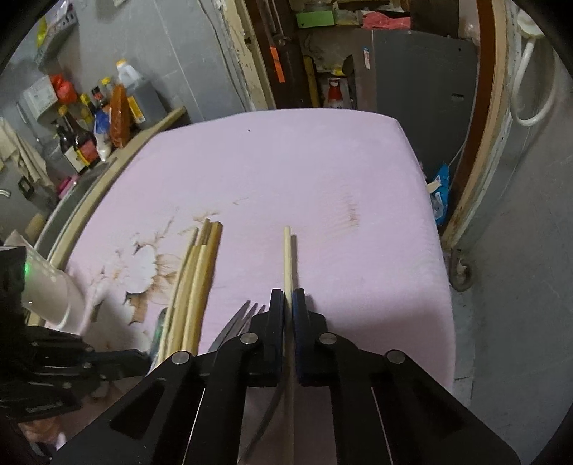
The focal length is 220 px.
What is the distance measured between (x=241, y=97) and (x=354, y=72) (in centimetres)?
88.2

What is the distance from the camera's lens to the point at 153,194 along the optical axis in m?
0.245

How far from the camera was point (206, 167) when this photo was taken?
0.800 feet

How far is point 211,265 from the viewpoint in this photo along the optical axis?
16.2cm

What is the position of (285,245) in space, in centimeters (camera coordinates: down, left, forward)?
(0.5, -0.1, 15.1)

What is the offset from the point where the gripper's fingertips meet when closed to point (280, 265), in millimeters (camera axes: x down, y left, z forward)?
(-18, 4, 21)

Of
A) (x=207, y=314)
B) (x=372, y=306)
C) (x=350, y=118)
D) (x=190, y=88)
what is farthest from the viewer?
(x=190, y=88)

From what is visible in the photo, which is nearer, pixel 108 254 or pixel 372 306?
pixel 372 306

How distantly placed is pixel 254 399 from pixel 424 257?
13.9cm

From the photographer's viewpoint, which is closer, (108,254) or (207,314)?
(207,314)

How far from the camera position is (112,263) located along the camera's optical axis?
19.3 cm

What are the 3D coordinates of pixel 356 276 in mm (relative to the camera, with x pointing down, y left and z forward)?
(24, -45, 132)

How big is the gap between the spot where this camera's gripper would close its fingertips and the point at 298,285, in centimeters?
1.4

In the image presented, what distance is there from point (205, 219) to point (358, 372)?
17.8cm

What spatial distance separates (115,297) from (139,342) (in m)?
0.062

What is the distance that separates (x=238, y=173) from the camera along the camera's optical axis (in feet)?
0.730

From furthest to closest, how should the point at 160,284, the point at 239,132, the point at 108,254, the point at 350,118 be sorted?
the point at 239,132, the point at 350,118, the point at 108,254, the point at 160,284

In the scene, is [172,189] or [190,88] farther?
[190,88]

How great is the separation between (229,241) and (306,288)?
0.074 m

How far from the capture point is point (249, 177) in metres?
0.215

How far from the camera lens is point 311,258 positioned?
0.147 meters

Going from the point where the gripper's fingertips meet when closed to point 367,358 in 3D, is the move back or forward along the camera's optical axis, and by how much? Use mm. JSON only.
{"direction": "back", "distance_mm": 58}

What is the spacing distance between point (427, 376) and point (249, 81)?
635mm

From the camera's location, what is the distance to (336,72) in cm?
122.3

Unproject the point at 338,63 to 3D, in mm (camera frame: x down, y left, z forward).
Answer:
(-1349, -414, 1251)

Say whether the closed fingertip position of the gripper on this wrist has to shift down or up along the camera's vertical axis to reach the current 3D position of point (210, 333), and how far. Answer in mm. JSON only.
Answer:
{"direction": "down", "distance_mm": 26}

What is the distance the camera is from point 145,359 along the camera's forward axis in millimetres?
124
